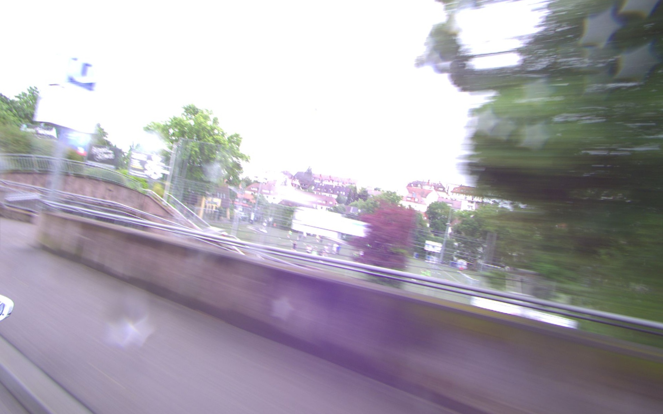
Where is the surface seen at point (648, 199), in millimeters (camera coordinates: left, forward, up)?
(-2993, 3234, 156)

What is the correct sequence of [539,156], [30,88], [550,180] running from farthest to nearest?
1. [30,88]
2. [550,180]
3. [539,156]

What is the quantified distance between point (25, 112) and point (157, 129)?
17.0 metres

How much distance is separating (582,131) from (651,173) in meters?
1.15

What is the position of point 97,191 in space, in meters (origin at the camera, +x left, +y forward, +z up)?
(13.85, 20.02, 1.42)

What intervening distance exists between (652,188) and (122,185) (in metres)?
25.4

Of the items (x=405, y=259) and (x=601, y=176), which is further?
(x=405, y=259)

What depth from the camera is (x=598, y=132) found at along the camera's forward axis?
2674 mm

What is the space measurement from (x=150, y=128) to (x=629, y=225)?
204 feet

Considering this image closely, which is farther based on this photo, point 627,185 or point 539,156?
point 627,185

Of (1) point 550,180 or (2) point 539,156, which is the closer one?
(2) point 539,156

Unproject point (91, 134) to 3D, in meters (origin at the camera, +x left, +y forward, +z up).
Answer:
(5.21, 7.35, 1.69)

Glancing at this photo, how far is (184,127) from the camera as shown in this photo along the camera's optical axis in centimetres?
5355

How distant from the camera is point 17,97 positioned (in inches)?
2017

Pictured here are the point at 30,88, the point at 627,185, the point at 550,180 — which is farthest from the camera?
the point at 30,88

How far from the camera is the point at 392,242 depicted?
66.7 ft

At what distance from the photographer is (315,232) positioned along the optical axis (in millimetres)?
24529

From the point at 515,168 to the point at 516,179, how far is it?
0.36m

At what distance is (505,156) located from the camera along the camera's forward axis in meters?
2.89

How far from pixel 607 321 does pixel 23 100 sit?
74252mm

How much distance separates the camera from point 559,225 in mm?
3681

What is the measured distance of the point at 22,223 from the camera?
34.8 ft

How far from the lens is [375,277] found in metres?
20.6
